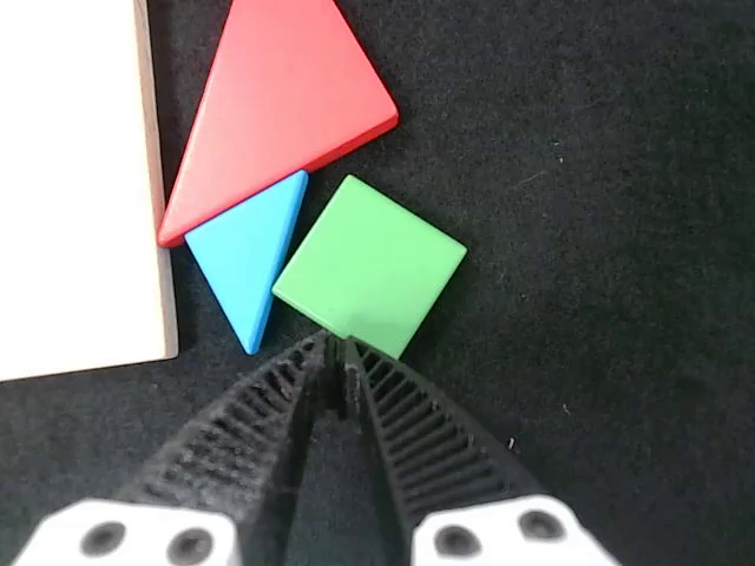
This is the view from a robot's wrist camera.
Relative to the green square at pixel (371, 268), the small blue triangle at pixel (240, 247) is, in the camera's directions, 32 millimeters left, 5 millimeters up and 2 millimeters forward.
Vertical direction in the photo, the green square to the red triangle at pixel (295, 97): up.
